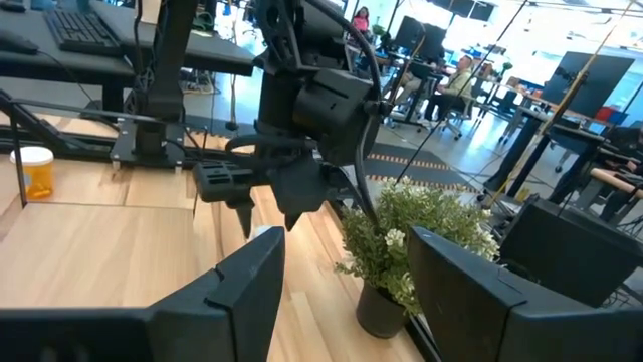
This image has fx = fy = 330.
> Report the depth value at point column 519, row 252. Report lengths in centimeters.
203.2 cm
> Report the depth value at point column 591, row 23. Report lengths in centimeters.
389.9 cm
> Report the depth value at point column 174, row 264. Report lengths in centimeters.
39.0 cm
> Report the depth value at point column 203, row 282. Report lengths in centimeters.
6.6 cm
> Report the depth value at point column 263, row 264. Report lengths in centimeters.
7.7 cm
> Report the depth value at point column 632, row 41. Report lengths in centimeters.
356.3 cm
